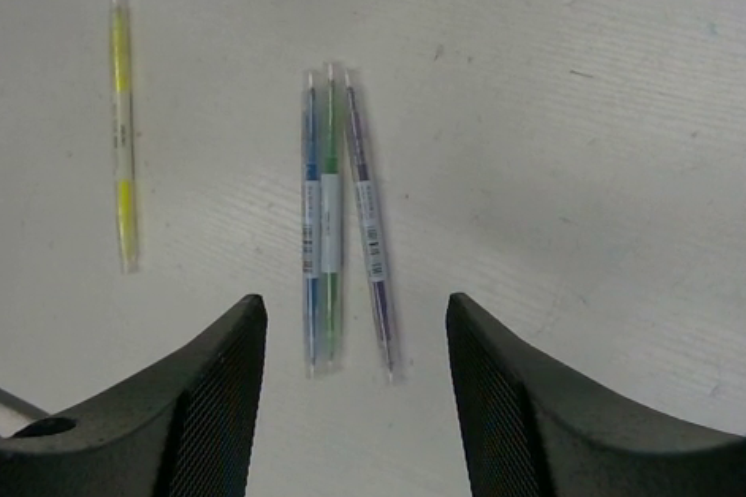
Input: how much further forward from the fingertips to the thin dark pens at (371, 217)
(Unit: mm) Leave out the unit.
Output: 109
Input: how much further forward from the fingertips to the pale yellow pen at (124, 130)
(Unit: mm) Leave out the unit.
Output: 174
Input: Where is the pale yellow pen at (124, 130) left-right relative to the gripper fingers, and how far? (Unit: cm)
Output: left by 13.0
